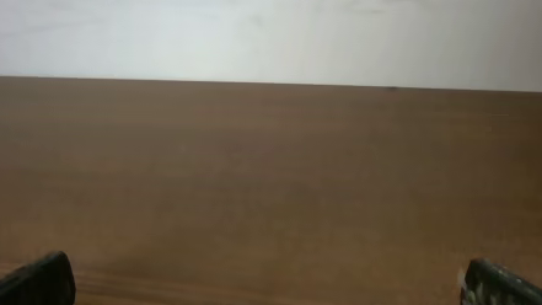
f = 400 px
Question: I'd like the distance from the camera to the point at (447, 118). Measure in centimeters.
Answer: About 52.3cm from the camera.

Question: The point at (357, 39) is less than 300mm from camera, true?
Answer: no

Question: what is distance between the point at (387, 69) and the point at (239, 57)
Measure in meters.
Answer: Around 0.228m, point to point.

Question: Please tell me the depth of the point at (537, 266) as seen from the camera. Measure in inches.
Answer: Depth: 12.5in.

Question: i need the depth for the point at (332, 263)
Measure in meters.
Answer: It's roughly 0.321m from the lens.

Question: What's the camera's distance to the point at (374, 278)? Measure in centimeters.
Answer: 30.9cm or so.

